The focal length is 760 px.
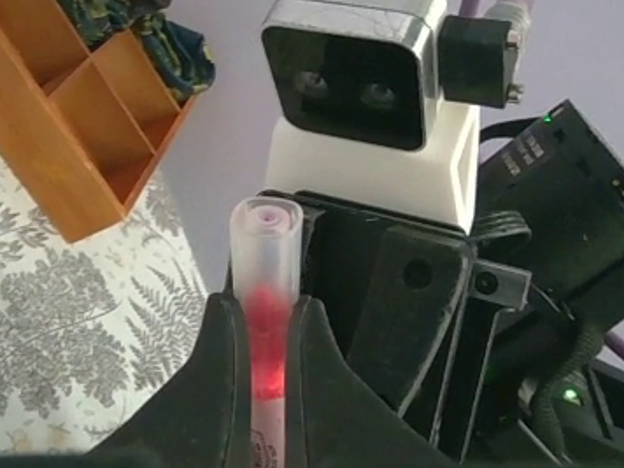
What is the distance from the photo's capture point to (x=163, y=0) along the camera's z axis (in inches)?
24.02

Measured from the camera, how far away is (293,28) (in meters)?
0.182

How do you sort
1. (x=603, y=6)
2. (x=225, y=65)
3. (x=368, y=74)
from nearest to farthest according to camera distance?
(x=368, y=74) < (x=603, y=6) < (x=225, y=65)

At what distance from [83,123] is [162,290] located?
0.143 metres

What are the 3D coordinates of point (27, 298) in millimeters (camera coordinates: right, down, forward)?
(-170, 39, 444)

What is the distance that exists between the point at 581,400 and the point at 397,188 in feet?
0.465

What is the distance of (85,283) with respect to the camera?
50.1 cm

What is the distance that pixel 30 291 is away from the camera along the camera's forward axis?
44.9 centimetres

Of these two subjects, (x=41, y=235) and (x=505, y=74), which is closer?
(x=505, y=74)

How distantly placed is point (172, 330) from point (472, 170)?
1.371ft

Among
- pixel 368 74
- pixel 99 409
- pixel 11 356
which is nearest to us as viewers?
pixel 368 74

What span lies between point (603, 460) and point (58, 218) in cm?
35.8

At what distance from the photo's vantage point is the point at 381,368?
178 millimetres

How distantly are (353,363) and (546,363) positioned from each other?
121mm

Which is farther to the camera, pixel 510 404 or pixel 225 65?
pixel 225 65

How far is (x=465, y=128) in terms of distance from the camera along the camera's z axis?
20.3 centimetres

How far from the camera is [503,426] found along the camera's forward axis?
0.876 feet

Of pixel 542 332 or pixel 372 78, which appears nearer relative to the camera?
pixel 372 78

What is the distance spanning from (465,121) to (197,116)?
1.832 ft

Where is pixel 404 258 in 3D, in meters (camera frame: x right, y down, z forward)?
(0.022, 0.006, 0.183)

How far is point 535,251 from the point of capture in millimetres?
256

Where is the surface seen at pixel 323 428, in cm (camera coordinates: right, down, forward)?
(0.1, 2.2, 8.4)

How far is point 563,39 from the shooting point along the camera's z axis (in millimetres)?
643
